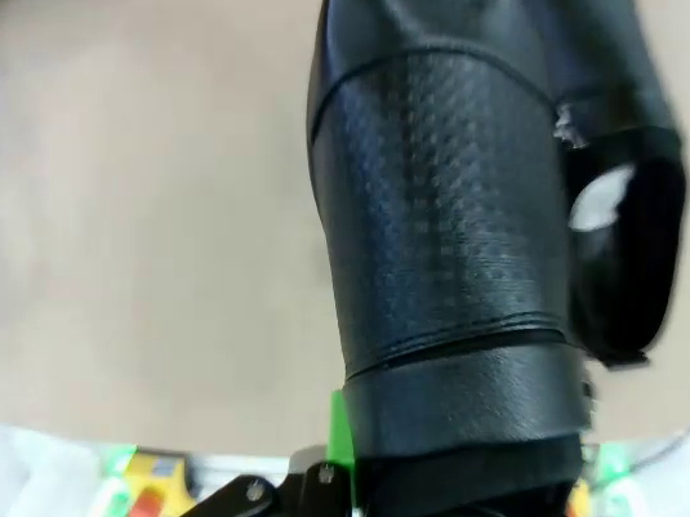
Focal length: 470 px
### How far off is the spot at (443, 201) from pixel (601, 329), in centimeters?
As the crow flies, pixel (601, 329) to the spot at (443, 201) is 15.7 centimetres.

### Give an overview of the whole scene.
A large black, leather-like item with a textured panel and stitched seams fills the middle and right of the view, with an open end visible on the right. Behind it is a plain beige surface, and along the bottom edge are black gripper parts with screws, a bright green piece, and blurry yellow, red and green things against a pale background.

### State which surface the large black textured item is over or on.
The black textured item is over or on a plain beige surface.

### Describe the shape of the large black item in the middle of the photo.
It is a long, tube-like shape that runs from the top of the photo down to the bottom.

